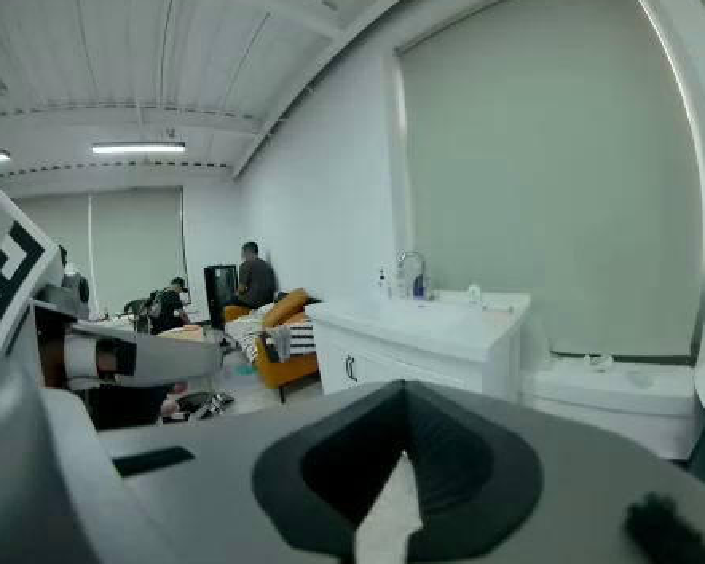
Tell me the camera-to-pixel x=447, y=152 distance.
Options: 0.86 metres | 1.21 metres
1.21 metres
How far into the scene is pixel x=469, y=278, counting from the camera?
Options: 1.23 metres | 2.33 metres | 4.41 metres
1.23 metres
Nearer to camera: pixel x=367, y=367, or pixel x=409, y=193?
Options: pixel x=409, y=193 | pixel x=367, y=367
pixel x=367, y=367
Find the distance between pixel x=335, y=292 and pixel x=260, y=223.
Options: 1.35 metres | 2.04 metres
2.04 metres
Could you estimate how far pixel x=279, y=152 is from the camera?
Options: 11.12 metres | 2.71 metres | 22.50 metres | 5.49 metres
2.71 metres
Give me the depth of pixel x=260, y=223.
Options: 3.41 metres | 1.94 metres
3.41 metres
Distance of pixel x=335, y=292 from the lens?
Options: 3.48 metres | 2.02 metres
2.02 metres
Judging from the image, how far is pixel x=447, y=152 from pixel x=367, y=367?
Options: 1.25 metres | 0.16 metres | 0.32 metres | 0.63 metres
1.25 metres
